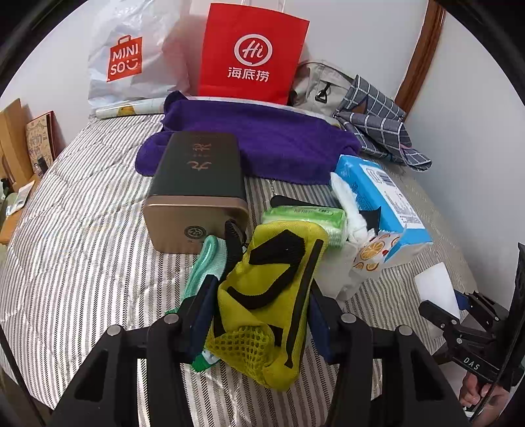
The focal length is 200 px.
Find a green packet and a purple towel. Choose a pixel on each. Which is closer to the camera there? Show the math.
Green packet: at (330, 218), depth ≈ 16.4 cm
Purple towel: at (281, 144), depth ≈ 33.7 cm
Depths: 16.4 < 33.7
Closer: green packet
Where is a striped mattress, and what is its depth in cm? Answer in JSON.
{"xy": [110, 276], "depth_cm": 14.4}
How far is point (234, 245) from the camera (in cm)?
13.4
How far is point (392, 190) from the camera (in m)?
0.230
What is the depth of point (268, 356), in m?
0.083
